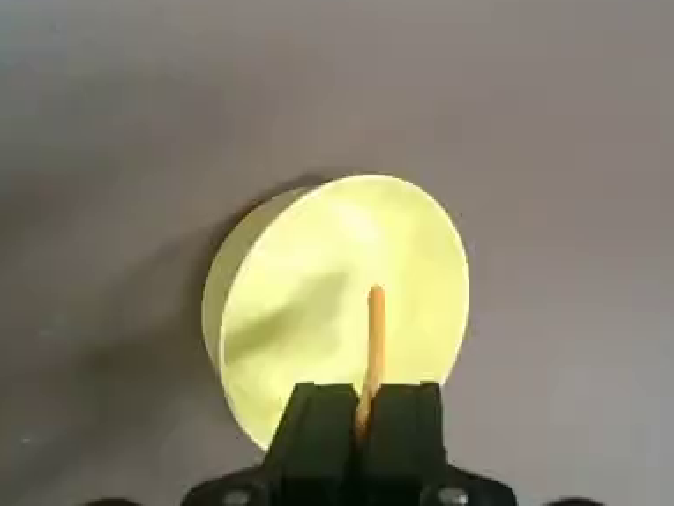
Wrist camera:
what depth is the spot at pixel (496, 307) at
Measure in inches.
15.1 in.

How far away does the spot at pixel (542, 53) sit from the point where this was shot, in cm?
Depth: 36.4 cm.

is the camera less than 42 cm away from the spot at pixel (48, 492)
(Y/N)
Y.

